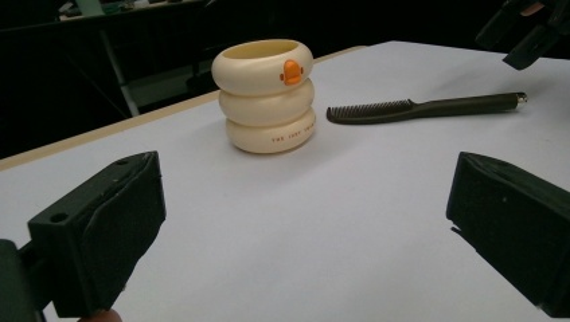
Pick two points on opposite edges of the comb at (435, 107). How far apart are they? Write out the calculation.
True size ≈ 22.3 cm
Edges: (327, 117), (526, 99)
Apparent size = √((526 - 327)² + (117 - 99)²) = 200 px
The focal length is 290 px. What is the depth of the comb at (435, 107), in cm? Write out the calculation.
Distance = focal length × true size / apparent size = 290 × 22.3 / 200 = 32.3 cm
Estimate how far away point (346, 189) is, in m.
0.255
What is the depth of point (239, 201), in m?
0.253
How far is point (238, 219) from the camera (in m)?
0.235
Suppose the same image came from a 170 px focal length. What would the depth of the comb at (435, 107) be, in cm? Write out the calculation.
Distance = focal length × true size / apparent size = 170 × 22.3 / 200 = 19.0 cm
